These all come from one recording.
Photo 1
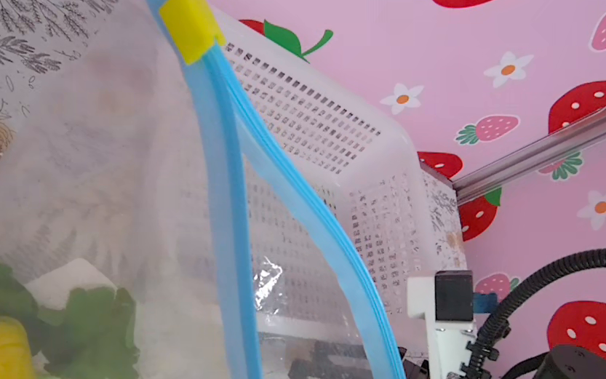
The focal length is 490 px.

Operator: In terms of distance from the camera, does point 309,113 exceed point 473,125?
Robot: No
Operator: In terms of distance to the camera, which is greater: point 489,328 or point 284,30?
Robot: Point 284,30
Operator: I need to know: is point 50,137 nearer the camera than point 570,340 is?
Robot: Yes
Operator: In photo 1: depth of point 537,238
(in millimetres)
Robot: 866mm
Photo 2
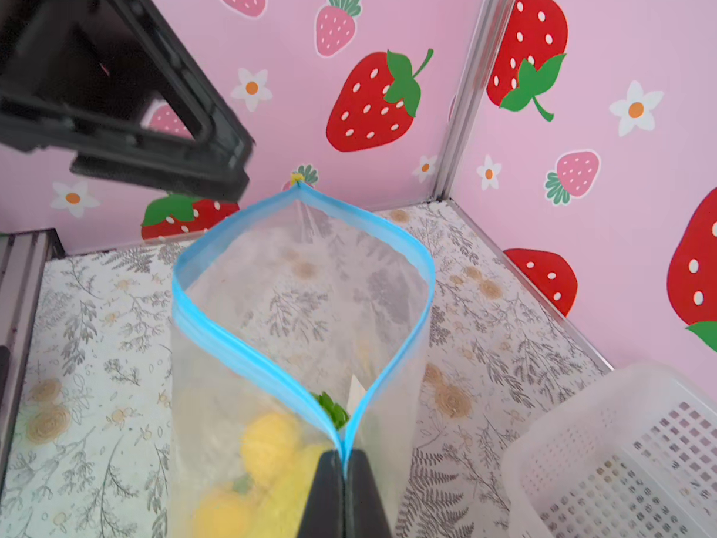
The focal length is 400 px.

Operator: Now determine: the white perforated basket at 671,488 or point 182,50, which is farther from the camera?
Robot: The white perforated basket at 671,488
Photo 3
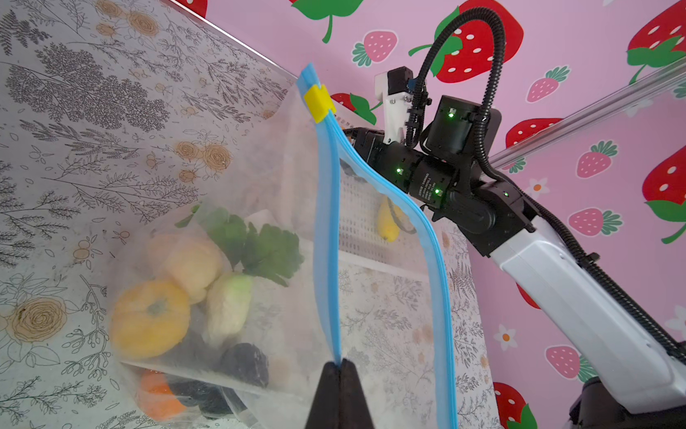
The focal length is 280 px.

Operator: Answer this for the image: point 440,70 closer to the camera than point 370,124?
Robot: Yes
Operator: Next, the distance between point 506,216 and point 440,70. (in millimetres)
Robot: 454mm
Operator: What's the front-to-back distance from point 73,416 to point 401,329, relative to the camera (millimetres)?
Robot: 303mm
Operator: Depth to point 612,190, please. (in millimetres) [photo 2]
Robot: 566mm
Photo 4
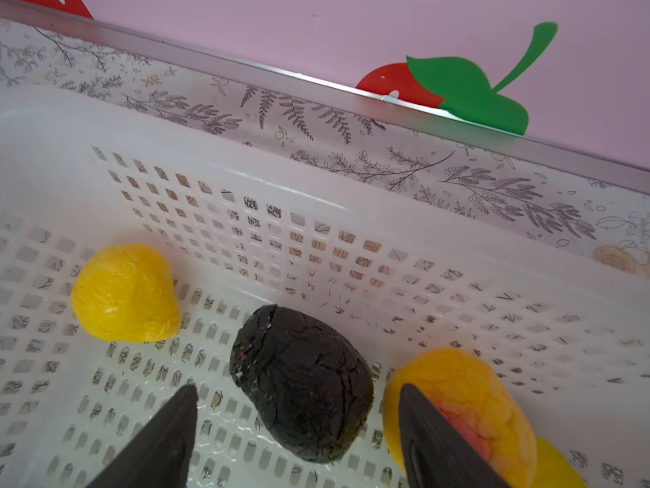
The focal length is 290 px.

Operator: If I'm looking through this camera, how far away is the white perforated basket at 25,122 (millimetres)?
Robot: 108mm
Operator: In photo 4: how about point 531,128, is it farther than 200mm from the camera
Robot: Yes
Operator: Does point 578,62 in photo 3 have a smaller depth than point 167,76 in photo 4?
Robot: No
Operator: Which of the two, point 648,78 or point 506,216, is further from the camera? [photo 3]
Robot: Point 648,78
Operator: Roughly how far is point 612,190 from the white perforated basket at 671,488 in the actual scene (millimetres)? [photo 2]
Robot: 347mm
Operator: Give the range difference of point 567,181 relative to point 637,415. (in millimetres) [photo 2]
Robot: 158mm
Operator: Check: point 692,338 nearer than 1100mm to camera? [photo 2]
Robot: Yes
